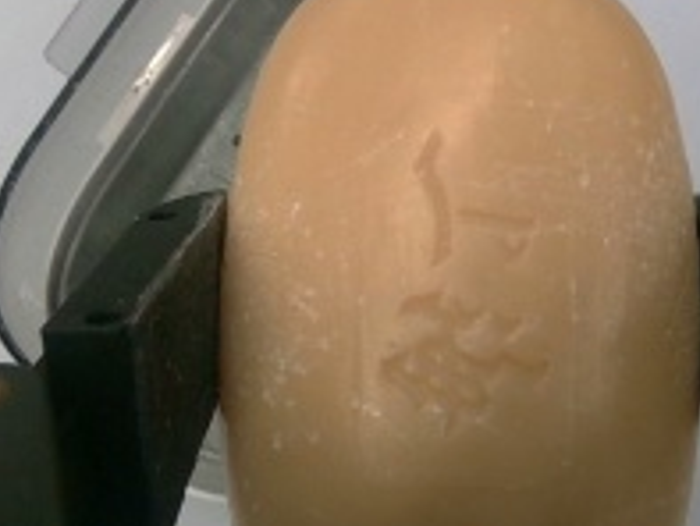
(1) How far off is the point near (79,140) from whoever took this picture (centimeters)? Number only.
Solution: 16.6
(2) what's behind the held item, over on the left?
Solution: A clear plastic container
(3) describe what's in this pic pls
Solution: A smooth tan, rounded object that looks like a bar of soap, with marks pressed into its face, sits between black gripper jaws in front of a clear plastic container.
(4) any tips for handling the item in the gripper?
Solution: Grip gently but securely; it may slip
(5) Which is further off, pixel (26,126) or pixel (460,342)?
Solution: pixel (26,126)
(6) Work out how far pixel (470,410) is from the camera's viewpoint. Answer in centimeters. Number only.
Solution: 7.9
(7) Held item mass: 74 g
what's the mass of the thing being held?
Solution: 74 g
